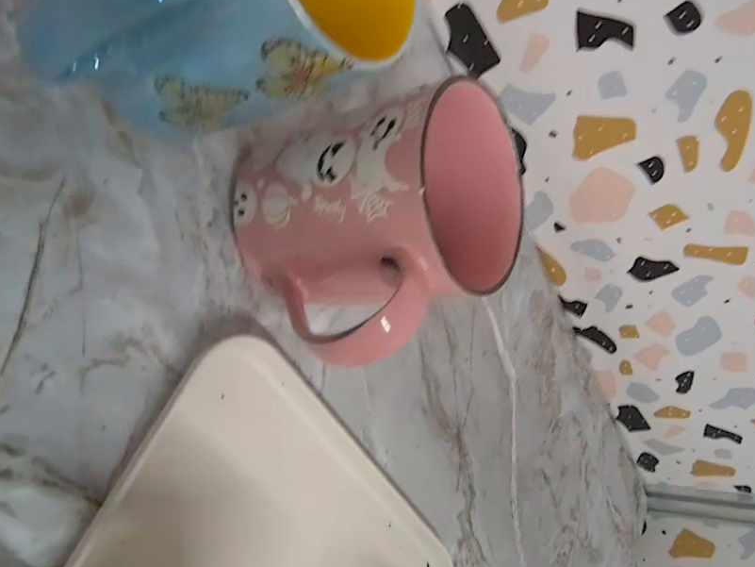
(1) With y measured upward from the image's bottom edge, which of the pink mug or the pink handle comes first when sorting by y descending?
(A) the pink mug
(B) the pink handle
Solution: (A)
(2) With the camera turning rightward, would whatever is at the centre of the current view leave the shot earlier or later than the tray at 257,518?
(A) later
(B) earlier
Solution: (A)
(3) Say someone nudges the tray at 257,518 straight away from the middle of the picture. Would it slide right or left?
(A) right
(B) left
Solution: (B)
